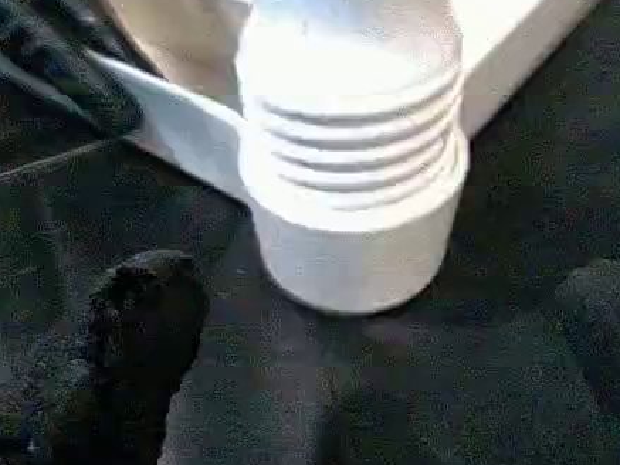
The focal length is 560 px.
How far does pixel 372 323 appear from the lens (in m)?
0.16

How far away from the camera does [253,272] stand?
170 millimetres

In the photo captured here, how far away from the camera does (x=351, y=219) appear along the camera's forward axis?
13.2 cm

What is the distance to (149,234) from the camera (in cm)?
18.2

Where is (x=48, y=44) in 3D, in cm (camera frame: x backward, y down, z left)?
(-18.4, -6.0, 8.4)

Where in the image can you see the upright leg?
(351, 104)

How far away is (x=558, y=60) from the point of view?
0.25m

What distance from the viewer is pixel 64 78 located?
0.18 m

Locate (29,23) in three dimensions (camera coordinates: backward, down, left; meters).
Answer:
(-0.185, -0.068, 0.091)

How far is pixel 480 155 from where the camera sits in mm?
206

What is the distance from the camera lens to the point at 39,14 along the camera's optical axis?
19.0 centimetres
